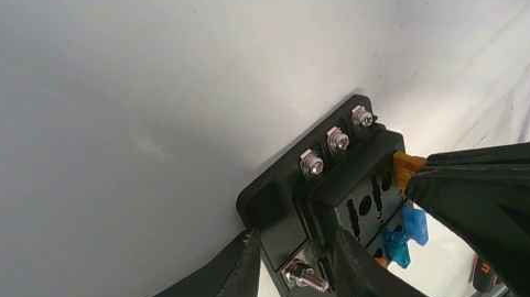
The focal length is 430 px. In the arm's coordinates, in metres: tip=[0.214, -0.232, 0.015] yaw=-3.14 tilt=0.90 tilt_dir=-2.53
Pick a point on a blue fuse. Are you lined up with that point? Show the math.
Blue fuse: pixel (410, 219)
Spot straight below the gripper: (277, 233)
Gap right in the picture: about 0.057 m
Gap up in the picture: about -0.009 m, after correcting for the viewing angle (in raw pixels, the point is above the landing spot)
Picture right, in the arm's axes = (cos(yaw), sin(yaw)) = (cos(-3.14), sin(-3.14)) = (-1.000, -0.002)
Picture up, in the arm's axes = (-sin(yaw), cos(yaw)) = (0.002, -1.000)
Move = gap right * picture right + gap up * picture up = 0.057 * (-1.000, -0.002) + (-0.009) * (0.002, -1.000) = (-0.057, 0.009) m
Target = tip + move = (0.214, -0.232) + (-0.057, 0.009) = (0.157, -0.223) m
Distance to move = sqrt((-0.057)^2 + 0.009^2) = 0.058 m
Lined up (within 0.02 m)? 0.058 >= 0.02, so no
